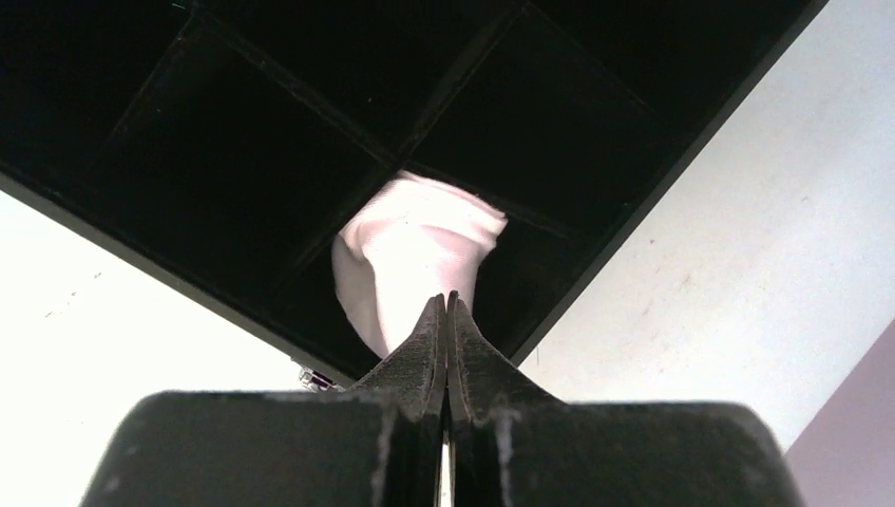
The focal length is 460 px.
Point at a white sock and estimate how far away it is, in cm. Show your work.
Pixel: (415, 243)
Edges: (352, 323), (477, 197)
Apparent size = √((477 - 352)² + (323 - 197)²) = 177 px
Real size ≈ 7.5 cm
Depth = focal length × real size / apparent size = 460 × 7.5 / 177 = 19.5 cm
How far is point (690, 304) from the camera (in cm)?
29.6
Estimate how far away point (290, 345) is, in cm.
17.4
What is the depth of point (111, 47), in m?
0.19
